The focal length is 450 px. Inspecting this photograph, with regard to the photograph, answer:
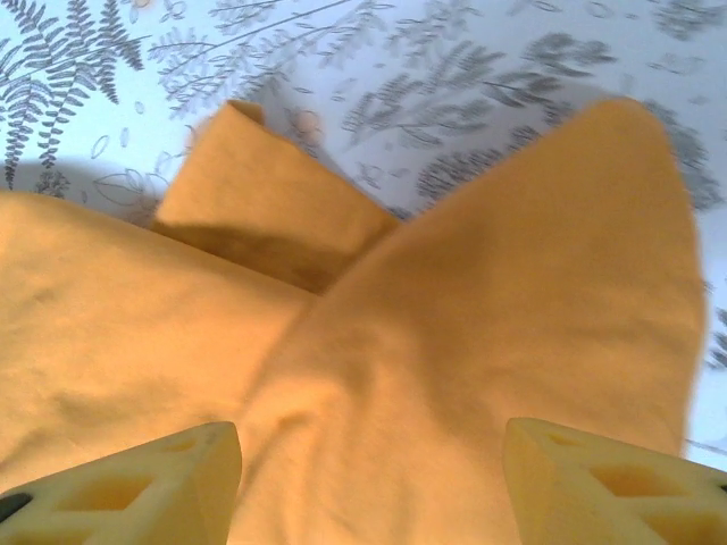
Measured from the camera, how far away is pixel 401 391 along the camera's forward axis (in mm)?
135

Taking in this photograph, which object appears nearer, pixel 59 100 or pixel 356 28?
pixel 356 28

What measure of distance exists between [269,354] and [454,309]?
0.227 ft

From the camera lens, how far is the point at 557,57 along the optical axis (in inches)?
6.80

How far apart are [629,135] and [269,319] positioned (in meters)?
0.145

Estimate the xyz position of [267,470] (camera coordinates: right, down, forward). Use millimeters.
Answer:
(-32, 64, 143)

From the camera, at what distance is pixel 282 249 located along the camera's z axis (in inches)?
7.09

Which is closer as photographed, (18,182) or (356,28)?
(356,28)

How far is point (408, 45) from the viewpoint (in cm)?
18.3

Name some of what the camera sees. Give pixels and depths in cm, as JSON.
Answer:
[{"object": "yellow t-shirt", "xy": [454, 342], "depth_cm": 14.1}, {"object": "table", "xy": [477, 68], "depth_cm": 17.8}]

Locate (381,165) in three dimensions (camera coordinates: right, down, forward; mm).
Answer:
(6, -44, 182)

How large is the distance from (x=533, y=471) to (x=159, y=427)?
144mm

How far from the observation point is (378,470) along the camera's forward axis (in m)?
0.133

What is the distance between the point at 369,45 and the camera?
0.186m

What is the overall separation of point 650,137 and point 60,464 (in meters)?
0.249

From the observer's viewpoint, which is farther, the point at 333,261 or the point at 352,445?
the point at 333,261

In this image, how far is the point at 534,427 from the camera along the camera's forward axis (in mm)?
84

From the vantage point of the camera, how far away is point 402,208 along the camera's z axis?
179 mm
